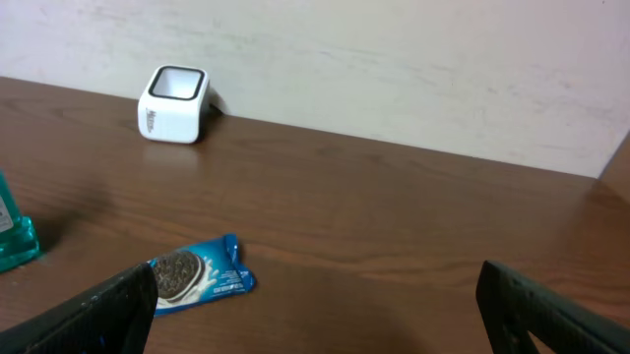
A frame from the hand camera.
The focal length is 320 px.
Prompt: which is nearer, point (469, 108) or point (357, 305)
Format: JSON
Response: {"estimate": "point (357, 305)"}

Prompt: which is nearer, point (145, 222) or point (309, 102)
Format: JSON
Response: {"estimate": "point (145, 222)"}

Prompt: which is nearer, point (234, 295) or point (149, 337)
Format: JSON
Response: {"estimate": "point (149, 337)"}

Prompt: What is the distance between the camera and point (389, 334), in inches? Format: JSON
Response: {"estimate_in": 10.5}

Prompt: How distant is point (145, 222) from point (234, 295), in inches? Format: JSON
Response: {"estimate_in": 5.3}

